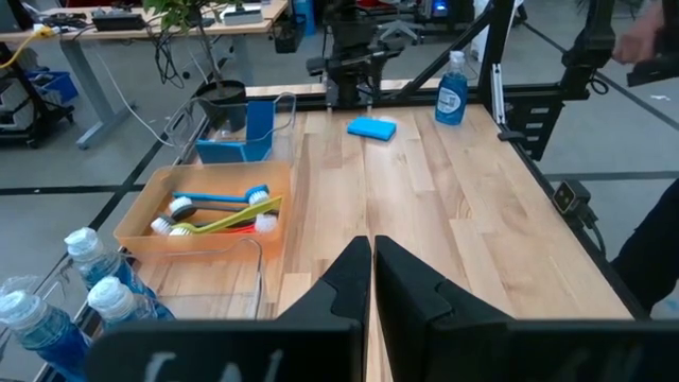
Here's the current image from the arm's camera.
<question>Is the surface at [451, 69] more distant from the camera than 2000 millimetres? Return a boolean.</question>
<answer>False</answer>
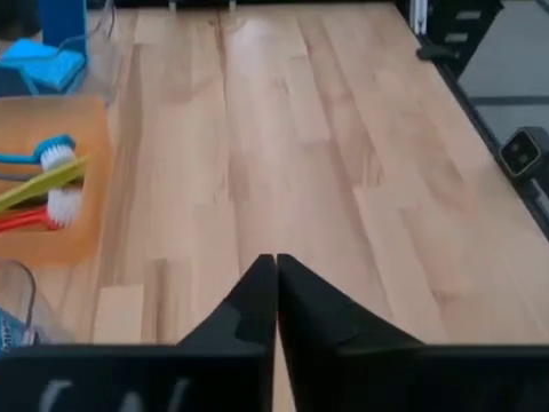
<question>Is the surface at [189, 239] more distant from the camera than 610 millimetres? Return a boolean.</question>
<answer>False</answer>
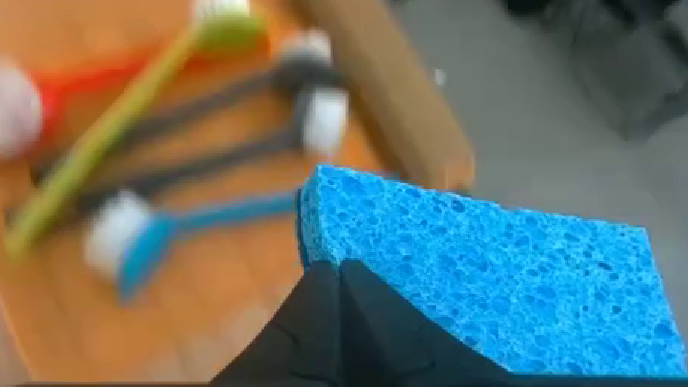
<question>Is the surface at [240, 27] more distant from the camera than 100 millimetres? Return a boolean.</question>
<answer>True</answer>
